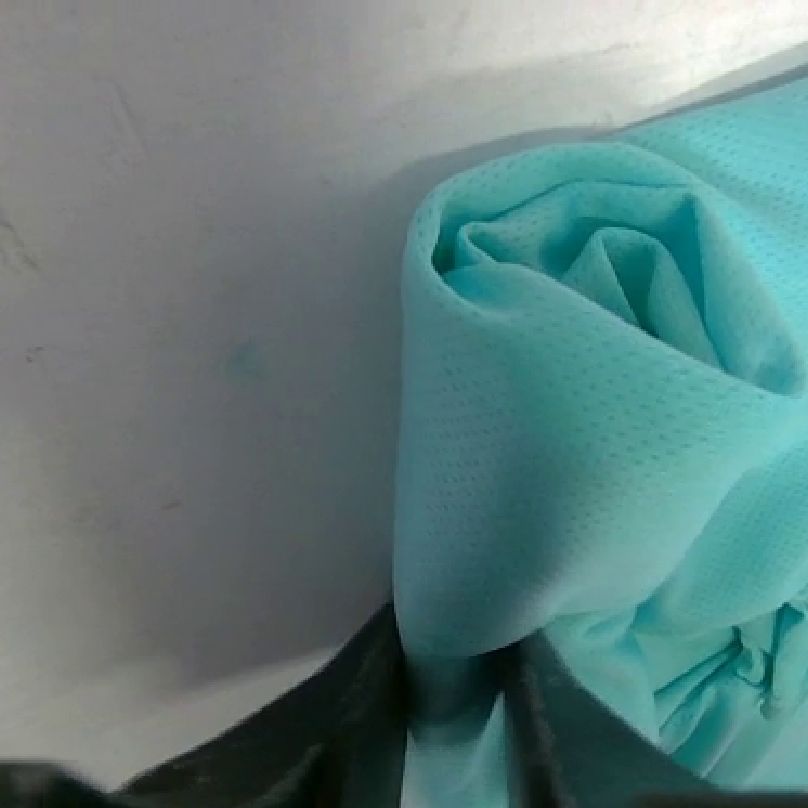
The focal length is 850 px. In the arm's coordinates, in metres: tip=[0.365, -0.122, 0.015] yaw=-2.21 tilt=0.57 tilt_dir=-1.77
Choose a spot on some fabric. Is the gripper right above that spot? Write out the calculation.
Fabric: at (793, 378)
Going straight down, the gripper lands at: (457, 626)
Gap right in the picture: about 0.054 m
Gap up in the picture: about 0.041 m
Picture right, in the arm's axes = (cos(yaw), sin(yaw)) = (cos(-2.21), sin(-2.21)) = (-0.597, -0.803)
Picture up, in the arm's axes = (-sin(yaw), cos(yaw)) = (0.803, -0.597)
Move = gap right * picture right + gap up * picture up = 0.054 * (-0.597, -0.803) + 0.041 * (0.803, -0.597) = (0.001, -0.068) m
Goal = tip + move = (0.365, -0.122) + (0.001, -0.068) = (0.366, -0.190) m
Distance to move = sqrt(0.001^2 + (-0.068)^2) = 0.068 m
Lined up (within 0.02 m)? 0.068 >= 0.02, so no
